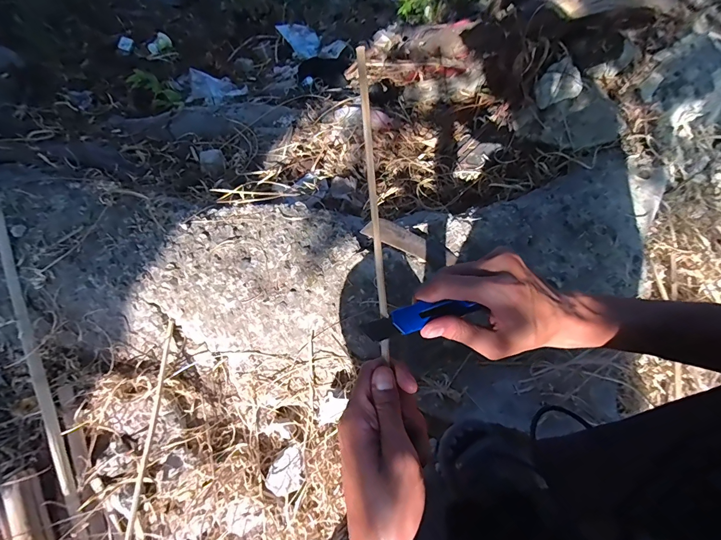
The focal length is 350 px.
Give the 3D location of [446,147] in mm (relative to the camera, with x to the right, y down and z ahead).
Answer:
(264, -377, 1088)

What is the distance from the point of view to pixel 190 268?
0.726 meters

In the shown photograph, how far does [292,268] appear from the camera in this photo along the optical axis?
28.85 inches

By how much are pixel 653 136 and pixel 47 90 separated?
2.093 m

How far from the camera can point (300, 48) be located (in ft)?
5.916

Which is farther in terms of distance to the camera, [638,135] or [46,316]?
[638,135]

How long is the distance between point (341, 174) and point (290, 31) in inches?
50.50

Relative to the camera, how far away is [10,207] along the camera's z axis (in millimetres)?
742

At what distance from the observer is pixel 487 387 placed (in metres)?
0.701

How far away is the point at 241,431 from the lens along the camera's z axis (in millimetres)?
684

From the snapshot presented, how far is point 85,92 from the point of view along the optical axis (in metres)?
1.462

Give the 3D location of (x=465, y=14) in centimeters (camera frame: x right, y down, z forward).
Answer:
(48.3, -117.7, 162.7)

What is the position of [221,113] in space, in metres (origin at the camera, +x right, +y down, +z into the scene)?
(-0.456, -0.512, 1.156)

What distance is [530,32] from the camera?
86.2cm

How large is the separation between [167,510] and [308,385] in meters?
0.309

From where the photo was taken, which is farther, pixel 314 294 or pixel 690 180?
pixel 690 180

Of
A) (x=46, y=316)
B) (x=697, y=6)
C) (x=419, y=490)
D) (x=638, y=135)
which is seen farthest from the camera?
(x=697, y=6)

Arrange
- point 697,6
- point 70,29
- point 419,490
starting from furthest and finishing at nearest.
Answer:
1. point 70,29
2. point 697,6
3. point 419,490

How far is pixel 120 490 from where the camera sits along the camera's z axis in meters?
0.619

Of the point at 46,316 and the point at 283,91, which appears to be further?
the point at 283,91

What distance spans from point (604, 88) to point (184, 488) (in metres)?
1.369

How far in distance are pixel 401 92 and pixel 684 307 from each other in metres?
1.164

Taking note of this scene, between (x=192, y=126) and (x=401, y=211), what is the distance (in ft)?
2.489
